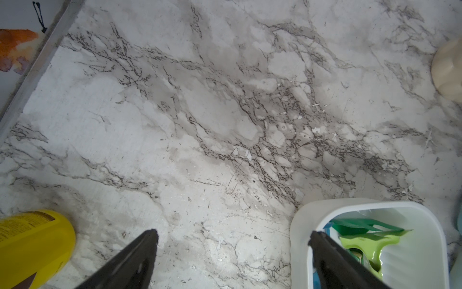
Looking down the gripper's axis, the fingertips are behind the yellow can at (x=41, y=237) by 38 millimeters.
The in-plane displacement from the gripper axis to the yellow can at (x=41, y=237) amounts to 182 millimeters to the left and 53 millimeters down.
